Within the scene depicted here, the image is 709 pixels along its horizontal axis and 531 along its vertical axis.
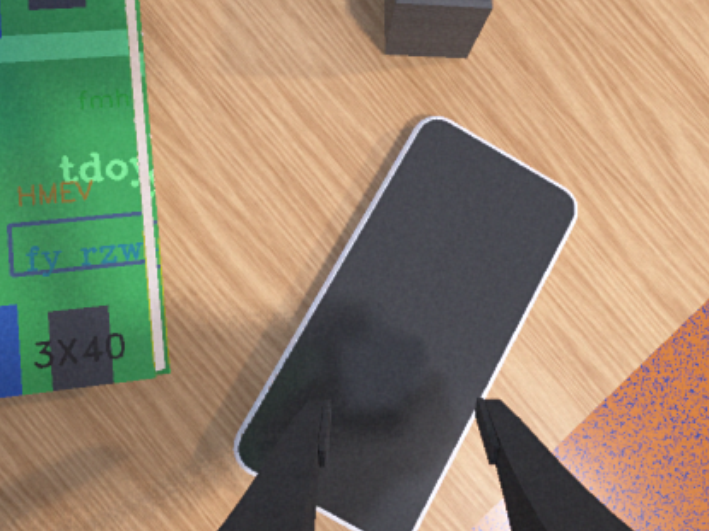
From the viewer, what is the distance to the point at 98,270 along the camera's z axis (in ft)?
0.495

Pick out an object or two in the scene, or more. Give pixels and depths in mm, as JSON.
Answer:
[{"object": "phone", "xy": [414, 325], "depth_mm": 160}]

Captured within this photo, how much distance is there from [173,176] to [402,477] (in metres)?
0.139

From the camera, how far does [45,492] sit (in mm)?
154

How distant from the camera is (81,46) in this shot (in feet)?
0.526

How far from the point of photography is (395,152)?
0.176 meters

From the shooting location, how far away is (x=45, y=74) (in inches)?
6.23

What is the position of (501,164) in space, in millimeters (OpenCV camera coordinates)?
(57, -38, 169)

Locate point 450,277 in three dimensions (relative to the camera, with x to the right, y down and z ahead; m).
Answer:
(0.036, 0.005, 0.163)

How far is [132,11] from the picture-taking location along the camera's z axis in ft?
0.570

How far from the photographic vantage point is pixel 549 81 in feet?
0.602

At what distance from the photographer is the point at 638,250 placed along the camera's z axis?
0.176m
